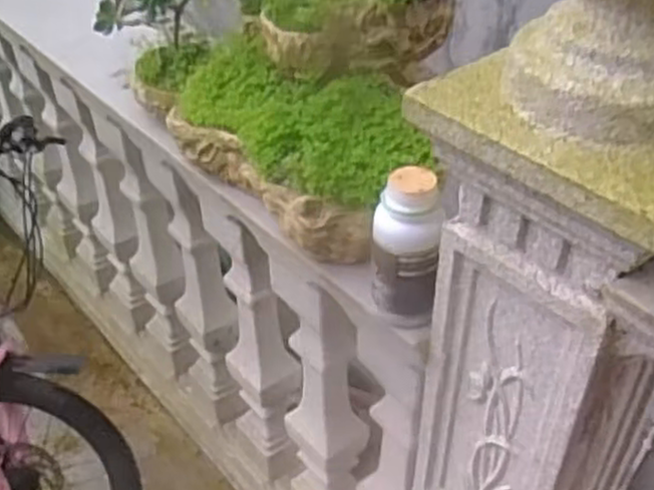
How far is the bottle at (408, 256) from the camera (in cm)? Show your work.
Endpoints: (416, 166), (396, 322)
Physical size ≈ 16.5 cm
Size in the image = √((416 − 396)² + (322 − 166)²) = 157 px
Focal length ≈ 770 px
Distance from the camera = focal length × physical size / size in the image = 770 × 16.5 / 157 = 80.9 cm
